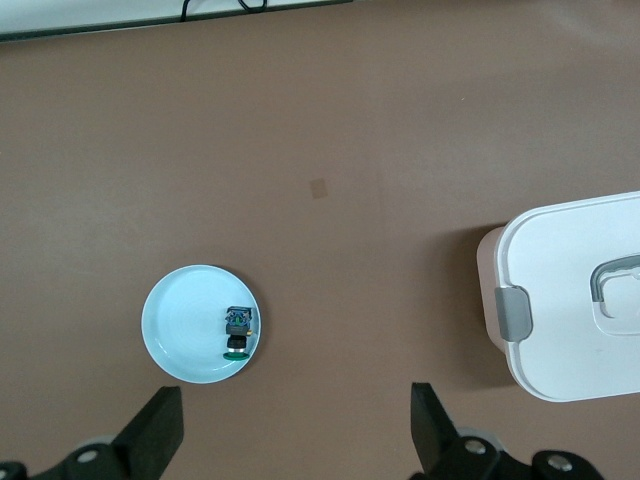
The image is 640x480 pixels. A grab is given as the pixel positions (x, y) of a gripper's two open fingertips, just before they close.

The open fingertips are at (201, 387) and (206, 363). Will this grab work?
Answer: Yes

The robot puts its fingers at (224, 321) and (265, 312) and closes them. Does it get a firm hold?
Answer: Yes

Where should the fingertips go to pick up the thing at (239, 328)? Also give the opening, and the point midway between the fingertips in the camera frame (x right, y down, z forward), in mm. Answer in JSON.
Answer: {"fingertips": [[221, 321], [269, 317]], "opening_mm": 75, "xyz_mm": [-121, 117, 602]}

